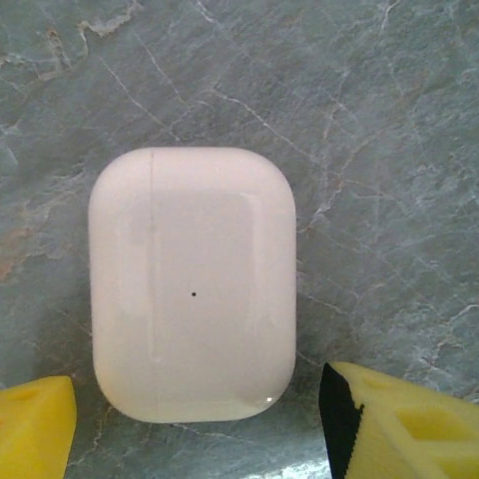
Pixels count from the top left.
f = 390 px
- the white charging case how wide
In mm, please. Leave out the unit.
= 43
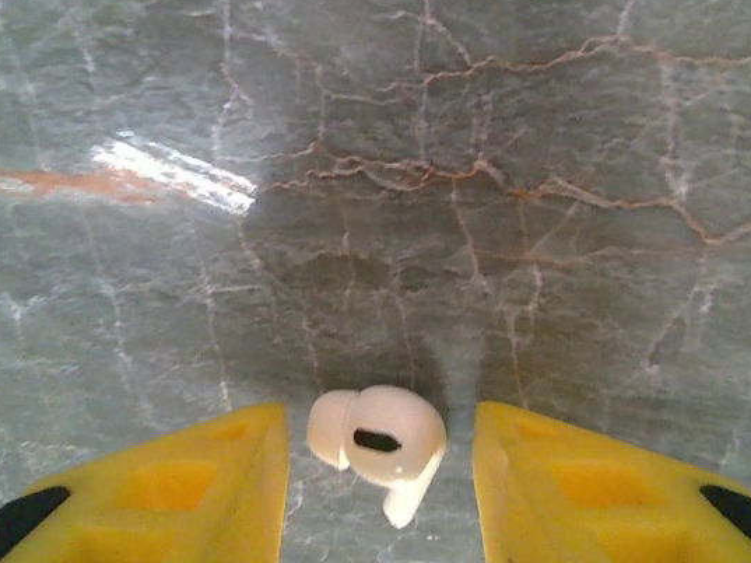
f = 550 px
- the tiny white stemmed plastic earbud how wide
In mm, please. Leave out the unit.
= 16
